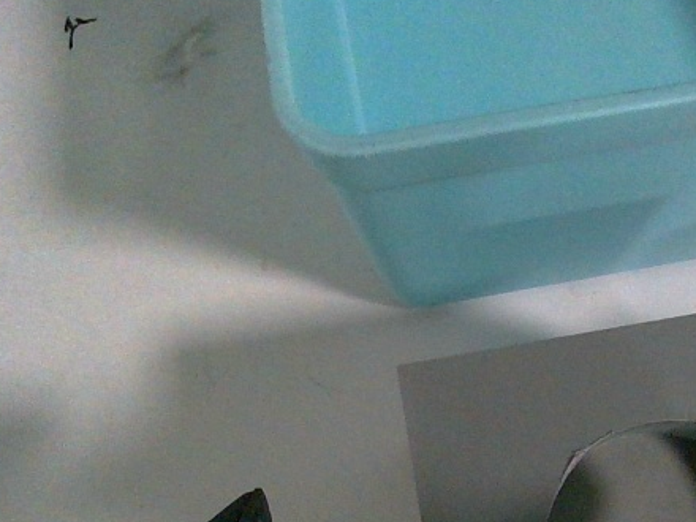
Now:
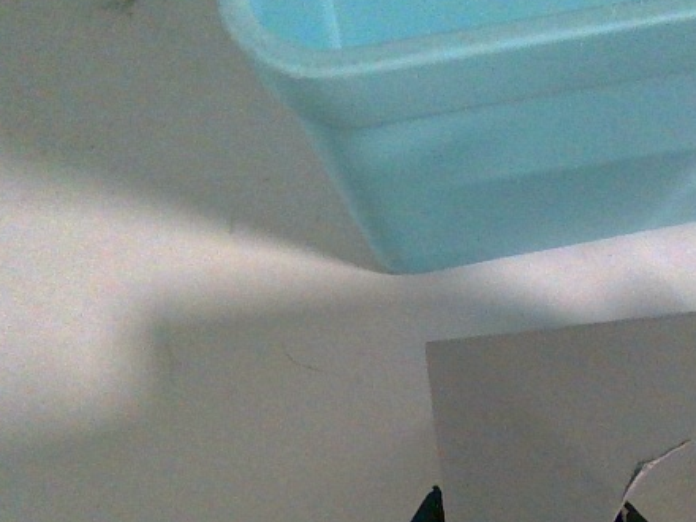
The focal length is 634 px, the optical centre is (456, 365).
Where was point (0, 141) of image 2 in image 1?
[68, 191]
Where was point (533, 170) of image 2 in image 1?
[519, 221]
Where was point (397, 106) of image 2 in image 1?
[405, 175]
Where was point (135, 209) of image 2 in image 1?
[180, 249]
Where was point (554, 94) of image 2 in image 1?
[529, 165]
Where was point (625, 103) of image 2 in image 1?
[588, 171]
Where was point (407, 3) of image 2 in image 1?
[420, 73]
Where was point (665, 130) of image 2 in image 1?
[626, 190]
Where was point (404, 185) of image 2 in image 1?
[411, 234]
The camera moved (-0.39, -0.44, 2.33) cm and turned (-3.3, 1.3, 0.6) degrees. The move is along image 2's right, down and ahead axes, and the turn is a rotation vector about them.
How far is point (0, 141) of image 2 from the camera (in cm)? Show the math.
Match in image 1: (68, 191)
Lens distortion: small
Corrected for the turn = (68, 191) rotated by (3.3, -1.3, -0.6) degrees = (39, 153)
Parallax in x = 39 - 0 = 39 px
Pixels from centre = 39 - 456 = -417 px
Depth = (focal length * move right - pixels from centre * move ahead) / parallax = (634 * (-0.39) - (-417) * 2.33) / 39 = (-247.26 - (-971.61)) / 39 = 724.35 / 39 = 18.6 cm
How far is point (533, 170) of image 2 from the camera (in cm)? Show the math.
Match in image 1: (519, 221)
Lens distortion: small
Corrected for the turn = (519, 221) rotated by (3.3, -1.3, -0.6) degrees = (504, 182)
Parallax in x = 504 - 533 = -29 px
Pixels from centre = 504 - 456 = 48 px
Depth = (focal length * move right - pixels from centre * move ahead) / parallax = (634 * (-0.39) - 48 * 2.33) / (-29) = (-247.26 - 111.84) / (-29) = -359.1 / (-29) = 12.4 cm
